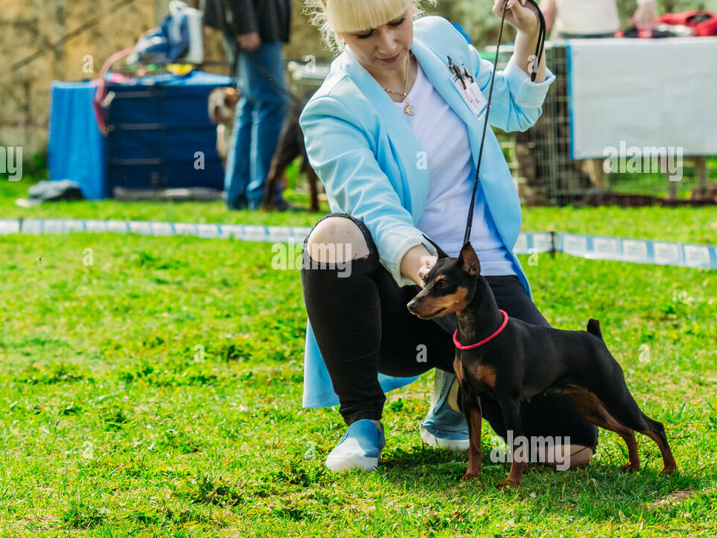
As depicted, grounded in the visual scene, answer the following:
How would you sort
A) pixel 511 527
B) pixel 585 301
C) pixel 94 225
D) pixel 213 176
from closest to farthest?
pixel 511 527
pixel 585 301
pixel 94 225
pixel 213 176

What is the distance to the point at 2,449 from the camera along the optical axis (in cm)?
370

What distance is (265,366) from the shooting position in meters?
4.91

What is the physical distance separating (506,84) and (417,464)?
48.0 inches

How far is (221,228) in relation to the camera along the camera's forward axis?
7900mm

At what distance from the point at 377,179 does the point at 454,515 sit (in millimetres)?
971

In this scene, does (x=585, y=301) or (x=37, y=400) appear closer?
(x=37, y=400)

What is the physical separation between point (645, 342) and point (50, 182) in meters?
7.23

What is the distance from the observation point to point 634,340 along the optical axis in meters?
5.12

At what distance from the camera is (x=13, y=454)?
143 inches

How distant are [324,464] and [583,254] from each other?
376 centimetres

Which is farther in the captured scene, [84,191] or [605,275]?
[84,191]

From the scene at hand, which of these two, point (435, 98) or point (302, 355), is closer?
point (435, 98)

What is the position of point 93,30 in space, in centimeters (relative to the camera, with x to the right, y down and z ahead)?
(-320, -288, 1371)

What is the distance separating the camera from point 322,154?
3379 millimetres

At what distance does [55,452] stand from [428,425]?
1216mm

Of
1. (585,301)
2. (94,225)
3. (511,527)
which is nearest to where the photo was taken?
(511,527)

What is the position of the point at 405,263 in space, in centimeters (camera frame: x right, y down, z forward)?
(13, -1, 312)

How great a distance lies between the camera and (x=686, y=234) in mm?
7583

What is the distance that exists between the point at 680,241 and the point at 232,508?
16.2 feet

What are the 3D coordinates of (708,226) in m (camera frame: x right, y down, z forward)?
(2.41, -0.29, 7.95)

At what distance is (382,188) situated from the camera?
3265 millimetres

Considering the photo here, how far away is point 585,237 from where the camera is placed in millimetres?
6923
